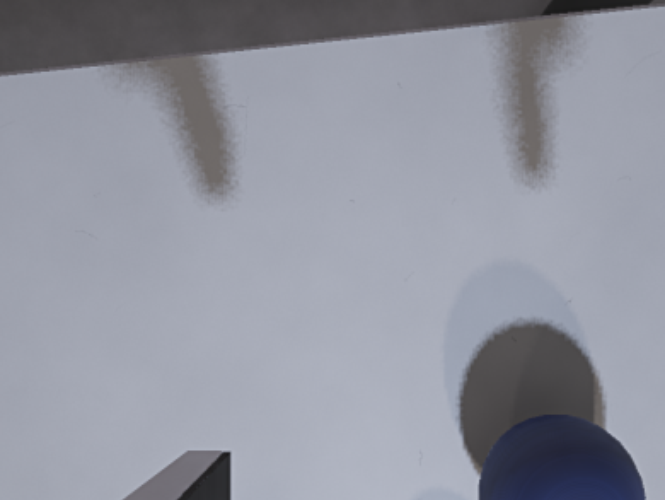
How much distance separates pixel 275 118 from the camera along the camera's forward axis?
25.7 cm

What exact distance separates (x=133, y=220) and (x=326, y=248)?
0.073m

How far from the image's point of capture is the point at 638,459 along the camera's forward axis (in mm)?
248

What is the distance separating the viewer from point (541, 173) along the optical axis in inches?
9.92

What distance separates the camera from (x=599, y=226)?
25.1 cm

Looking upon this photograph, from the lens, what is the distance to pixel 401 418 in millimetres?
253

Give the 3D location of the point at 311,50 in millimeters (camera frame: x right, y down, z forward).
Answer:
(-7, -75, 257)

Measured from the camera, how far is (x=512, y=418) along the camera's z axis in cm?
25.1

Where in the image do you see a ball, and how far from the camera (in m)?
[561,499], 0.196 m

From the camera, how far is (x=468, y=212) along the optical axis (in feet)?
0.831

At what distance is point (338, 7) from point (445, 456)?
2.560 feet

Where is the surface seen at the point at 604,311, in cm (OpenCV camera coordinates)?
(10.7, 2.4, 25.0)

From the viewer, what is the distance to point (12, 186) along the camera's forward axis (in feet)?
0.857
